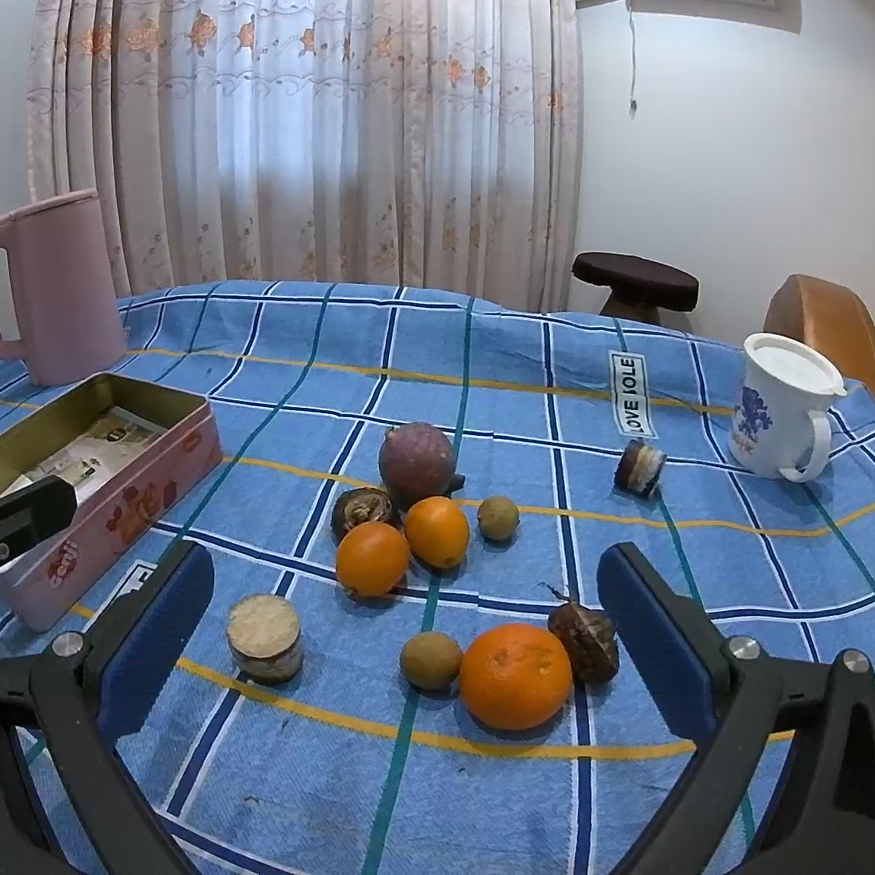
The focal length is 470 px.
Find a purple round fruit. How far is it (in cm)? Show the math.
Position in the image: (417, 462)
Edge pixels: (380, 475), (452, 449)
Apparent span = sqrt((452 - 380)**2 + (475 - 449)**2) = 77 px
Physical span ~ 4.6 cm
Depth = focal length * physical span / apparent span = 470 * 4.6 / 77 = 28.1 cm
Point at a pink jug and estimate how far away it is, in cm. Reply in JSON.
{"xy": [54, 242], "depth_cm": 37.7}
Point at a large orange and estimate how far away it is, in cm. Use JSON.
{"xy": [513, 680], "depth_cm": 15.3}
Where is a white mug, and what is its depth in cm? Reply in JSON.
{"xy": [779, 424], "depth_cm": 27.8}
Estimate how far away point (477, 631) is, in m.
0.208
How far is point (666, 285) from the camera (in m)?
1.719
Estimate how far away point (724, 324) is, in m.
2.019
